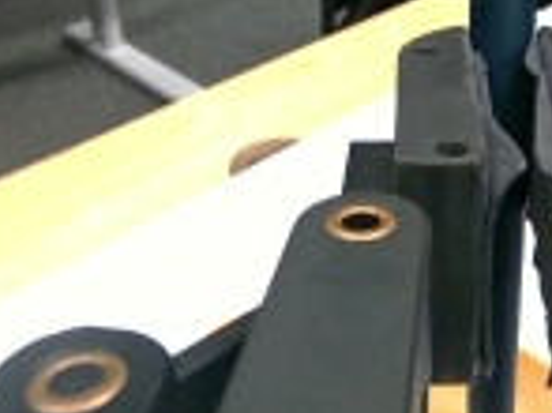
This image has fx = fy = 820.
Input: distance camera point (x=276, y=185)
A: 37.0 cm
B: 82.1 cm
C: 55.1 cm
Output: A: 37.0 cm
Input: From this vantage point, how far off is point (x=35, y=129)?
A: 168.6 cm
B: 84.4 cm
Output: A: 168.6 cm
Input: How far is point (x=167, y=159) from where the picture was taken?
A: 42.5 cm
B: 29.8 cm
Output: A: 42.5 cm
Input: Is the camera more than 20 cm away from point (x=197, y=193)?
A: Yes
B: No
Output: A: Yes
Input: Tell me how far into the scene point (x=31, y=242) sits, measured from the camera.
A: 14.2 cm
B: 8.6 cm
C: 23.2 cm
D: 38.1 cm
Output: D: 38.1 cm
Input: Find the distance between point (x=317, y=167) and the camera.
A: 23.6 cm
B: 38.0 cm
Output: B: 38.0 cm
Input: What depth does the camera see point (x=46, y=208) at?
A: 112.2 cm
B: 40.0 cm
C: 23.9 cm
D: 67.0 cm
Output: B: 40.0 cm
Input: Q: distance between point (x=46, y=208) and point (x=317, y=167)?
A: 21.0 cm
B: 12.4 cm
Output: B: 12.4 cm
